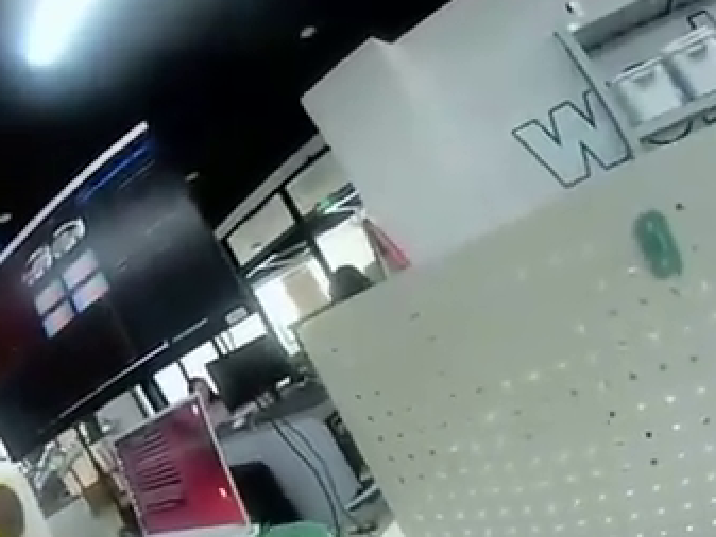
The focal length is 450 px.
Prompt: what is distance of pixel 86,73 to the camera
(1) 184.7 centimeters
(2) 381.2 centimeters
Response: 1

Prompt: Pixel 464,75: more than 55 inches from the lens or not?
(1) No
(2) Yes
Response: 2

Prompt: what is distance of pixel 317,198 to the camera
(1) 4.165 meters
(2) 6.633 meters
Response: 1

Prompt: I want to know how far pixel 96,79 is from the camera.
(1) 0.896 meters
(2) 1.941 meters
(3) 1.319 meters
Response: 2

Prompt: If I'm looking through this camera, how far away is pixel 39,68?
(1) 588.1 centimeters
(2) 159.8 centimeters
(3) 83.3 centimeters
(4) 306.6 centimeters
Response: 2

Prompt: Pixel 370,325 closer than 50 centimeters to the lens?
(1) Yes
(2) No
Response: 1

